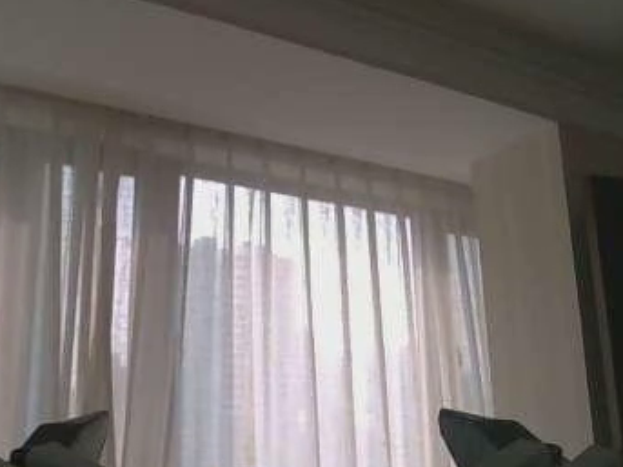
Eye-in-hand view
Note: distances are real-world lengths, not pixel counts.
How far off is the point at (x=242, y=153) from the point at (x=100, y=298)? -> Approx. 3 feet
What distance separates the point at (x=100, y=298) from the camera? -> Approx. 8 feet
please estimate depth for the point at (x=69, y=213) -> Approx. 8 feet
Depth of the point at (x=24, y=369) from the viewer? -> Approx. 7 feet
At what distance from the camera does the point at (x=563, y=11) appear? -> Approx. 8 feet
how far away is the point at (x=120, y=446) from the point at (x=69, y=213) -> Approx. 3 feet
